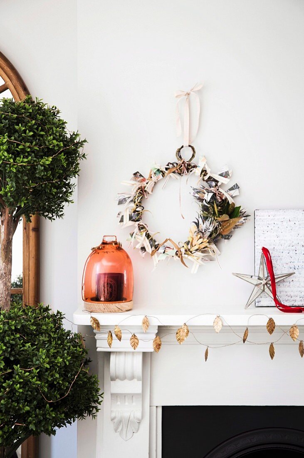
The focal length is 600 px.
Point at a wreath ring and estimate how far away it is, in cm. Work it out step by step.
Position in the image: (205, 220)
Opposite edges: (117, 215), (243, 209)
Span in the image = sqrt((243 - 117)**2 + (215 - 209)**2) = 126 px
Actual span ~ 39.4 cm
Distance = focal length * actual span / span in the image = 600 * 39.4 / 126 = 187.6 cm
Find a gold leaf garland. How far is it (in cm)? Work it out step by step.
Position in the image: (186, 333)
Opposite edges: (78, 335), (303, 342)
Span in the image = sqrt((303 - 78)**2 + (342 - 335)**2) = 225 px
Actual span ~ 65.4 cm
Distance = focal length * actual span / span in the image = 600 * 65.4 / 225 = 174.4 cm
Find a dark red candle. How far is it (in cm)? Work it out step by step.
Position in the image: (109, 287)
Opposite edges: (106, 302), (112, 272)
Span in the image = sqrt((112 - 106)**2 + (302 - 272)**2) = 31 px
Actual span ~ 9.0 cm
Distance = focal length * actual span / span in the image = 600 * 9.0 / 31 = 174.2 cm
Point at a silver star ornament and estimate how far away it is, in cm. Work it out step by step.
Position in the image: (261, 282)
Opposite edges: (245, 305), (294, 272)
Span in the image = sqrt((294 - 245)**2 + (305 - 272)**2) = 59 px
Actual span ~ 18.0 cm
Distance = focal length * actual span / span in the image = 600 * 18.0 / 59 = 183.1 cm
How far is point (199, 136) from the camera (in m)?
1.921
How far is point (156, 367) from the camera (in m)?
1.903
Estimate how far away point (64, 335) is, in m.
1.749
